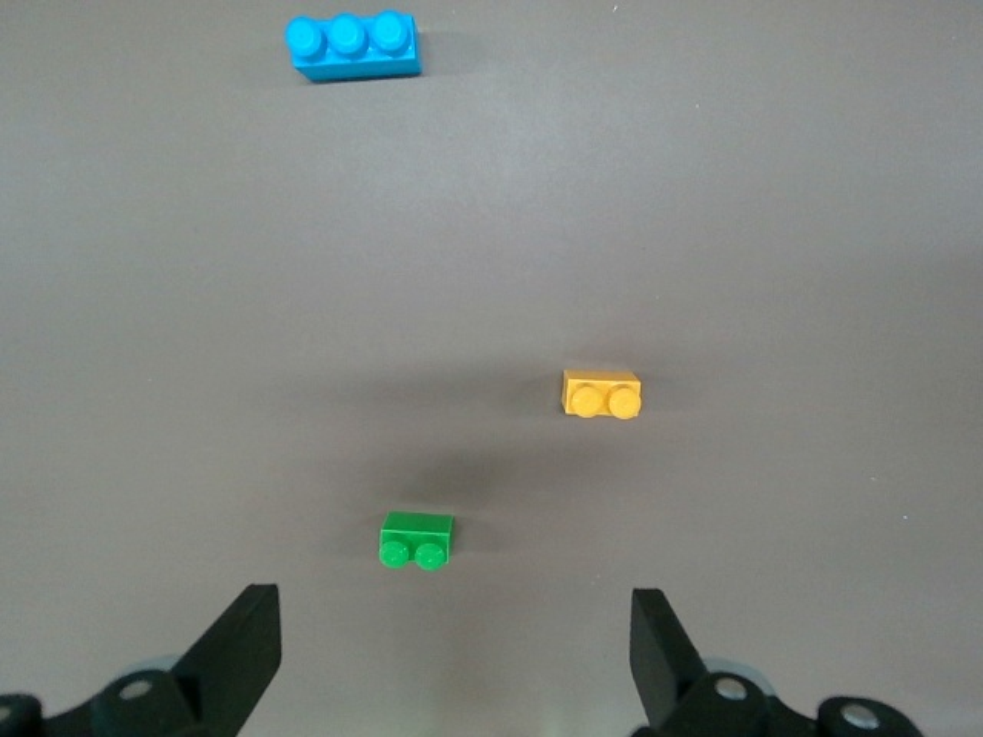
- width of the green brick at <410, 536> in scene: 4.5 centimeters
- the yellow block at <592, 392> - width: 3.8 centimeters
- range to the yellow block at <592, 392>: 49.4 centimeters
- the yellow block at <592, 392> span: 6.3 centimeters
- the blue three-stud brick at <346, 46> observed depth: 43.4 centimeters
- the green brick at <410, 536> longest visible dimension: 6.3 centimeters
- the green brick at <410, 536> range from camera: 53.1 centimeters
